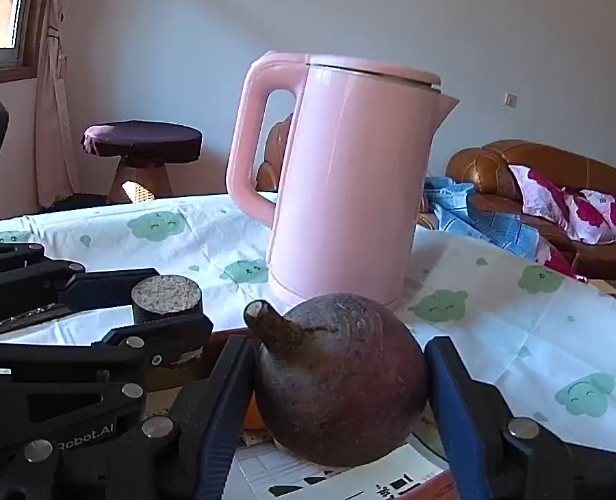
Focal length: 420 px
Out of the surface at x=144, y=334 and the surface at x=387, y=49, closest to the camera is the surface at x=144, y=334.
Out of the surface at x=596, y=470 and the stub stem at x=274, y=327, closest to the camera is the surface at x=596, y=470.
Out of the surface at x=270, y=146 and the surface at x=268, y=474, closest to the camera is the surface at x=268, y=474.
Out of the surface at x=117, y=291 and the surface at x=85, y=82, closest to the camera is the surface at x=117, y=291.
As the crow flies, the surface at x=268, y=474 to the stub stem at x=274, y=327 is 6.2 in.
